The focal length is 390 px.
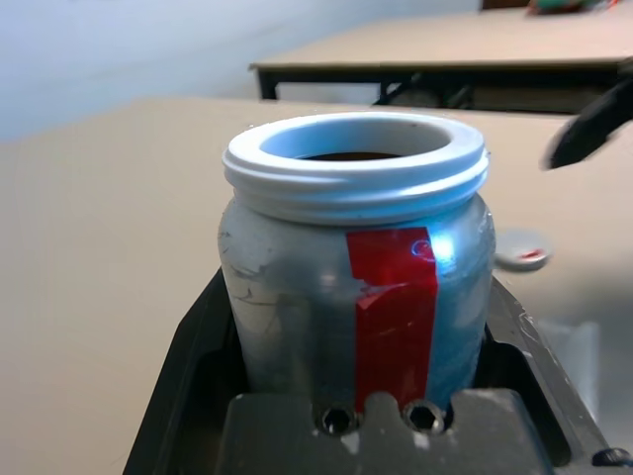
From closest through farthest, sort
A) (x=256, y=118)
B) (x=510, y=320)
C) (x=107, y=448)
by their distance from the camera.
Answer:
1. (x=510, y=320)
2. (x=107, y=448)
3. (x=256, y=118)

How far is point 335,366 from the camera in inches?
2.78

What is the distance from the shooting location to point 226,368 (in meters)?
0.082

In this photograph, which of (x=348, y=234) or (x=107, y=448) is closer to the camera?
(x=348, y=234)

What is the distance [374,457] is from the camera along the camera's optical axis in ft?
0.178

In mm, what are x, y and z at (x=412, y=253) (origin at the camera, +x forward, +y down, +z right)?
(65, 2, 16)

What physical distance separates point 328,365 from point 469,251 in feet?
0.106

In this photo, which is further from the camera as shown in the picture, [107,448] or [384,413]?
[107,448]

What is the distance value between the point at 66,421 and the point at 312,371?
0.737 ft

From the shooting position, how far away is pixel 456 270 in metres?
0.067

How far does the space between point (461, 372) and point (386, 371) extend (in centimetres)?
1.8

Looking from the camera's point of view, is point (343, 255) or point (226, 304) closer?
point (343, 255)

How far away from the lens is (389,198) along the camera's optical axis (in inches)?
2.41

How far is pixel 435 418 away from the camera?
61 mm

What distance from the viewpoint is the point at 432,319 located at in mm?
68

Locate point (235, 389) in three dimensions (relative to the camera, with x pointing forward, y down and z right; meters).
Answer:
(0.085, 0.033, -0.018)

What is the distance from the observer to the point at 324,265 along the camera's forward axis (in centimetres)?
6.4

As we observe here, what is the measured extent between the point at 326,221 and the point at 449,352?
3.5cm

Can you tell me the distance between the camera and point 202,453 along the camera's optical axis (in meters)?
0.071

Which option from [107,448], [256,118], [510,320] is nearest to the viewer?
[510,320]

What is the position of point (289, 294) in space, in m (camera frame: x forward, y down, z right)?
(0.067, 0.009, -0.005)

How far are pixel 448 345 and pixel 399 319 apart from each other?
0.014 metres

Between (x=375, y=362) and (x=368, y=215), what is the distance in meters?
0.027
